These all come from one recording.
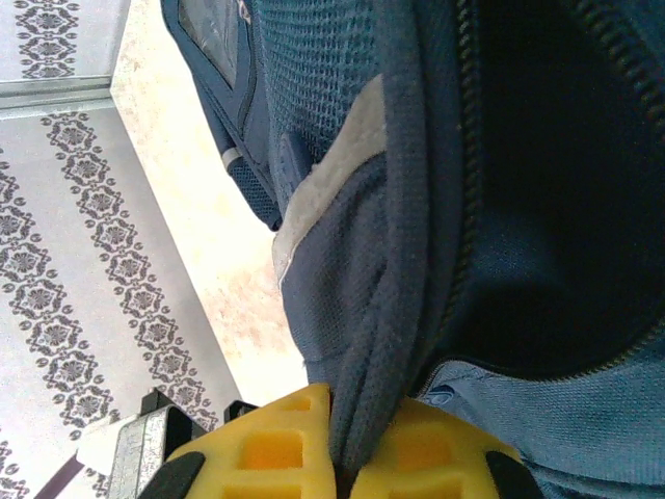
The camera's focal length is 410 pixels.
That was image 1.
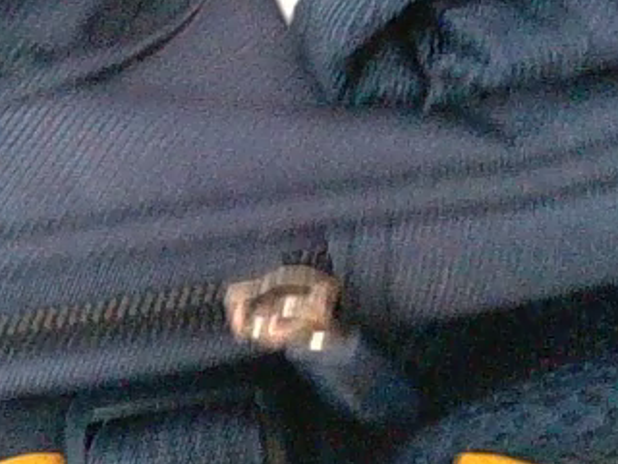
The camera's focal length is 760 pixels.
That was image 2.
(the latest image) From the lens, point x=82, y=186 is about 92 millimetres away.
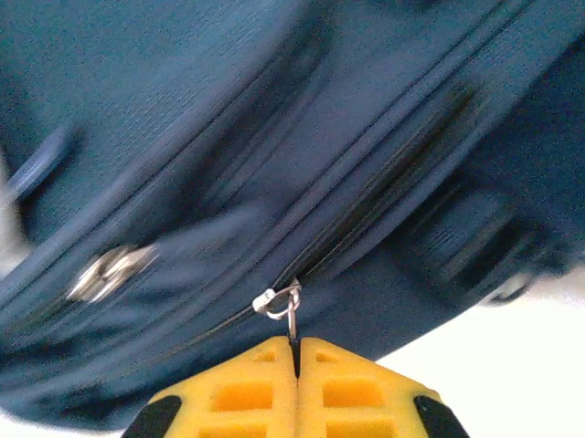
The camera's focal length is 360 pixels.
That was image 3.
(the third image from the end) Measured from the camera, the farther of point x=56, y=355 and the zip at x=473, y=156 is point x=56, y=355.
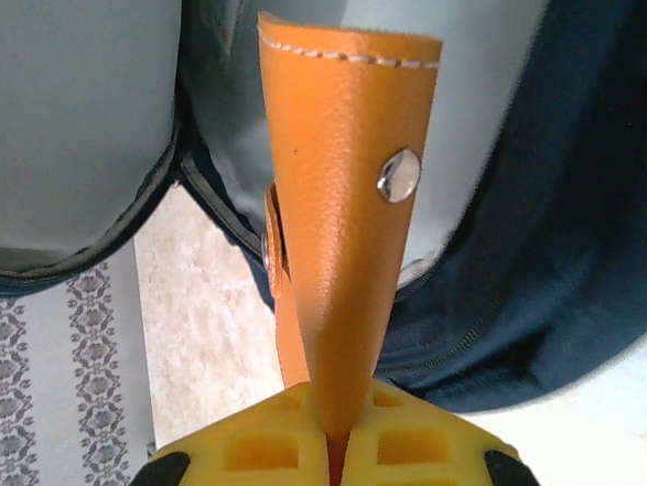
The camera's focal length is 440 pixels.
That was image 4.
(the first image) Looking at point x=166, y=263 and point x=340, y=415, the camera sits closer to point x=340, y=415.
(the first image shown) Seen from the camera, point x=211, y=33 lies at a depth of 271 millimetres.
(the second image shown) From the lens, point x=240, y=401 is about 105 millimetres away.
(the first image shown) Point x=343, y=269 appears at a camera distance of 82 millimetres.
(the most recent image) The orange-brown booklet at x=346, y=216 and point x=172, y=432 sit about 716 millimetres from each other.
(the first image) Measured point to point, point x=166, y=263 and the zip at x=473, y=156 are 727 millimetres apart.
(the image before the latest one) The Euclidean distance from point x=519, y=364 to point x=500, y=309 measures 23 millimetres.
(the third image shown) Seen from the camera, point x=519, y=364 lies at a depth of 149 millimetres.
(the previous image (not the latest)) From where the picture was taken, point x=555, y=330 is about 146 millimetres away.
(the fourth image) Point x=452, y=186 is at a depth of 177 millimetres.
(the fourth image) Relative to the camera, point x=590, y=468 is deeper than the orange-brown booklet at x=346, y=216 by 126 millimetres.
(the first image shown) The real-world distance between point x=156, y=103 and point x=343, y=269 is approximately 554 millimetres.
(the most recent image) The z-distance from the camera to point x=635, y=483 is 170 millimetres.
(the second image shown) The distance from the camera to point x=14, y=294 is 94 millimetres.
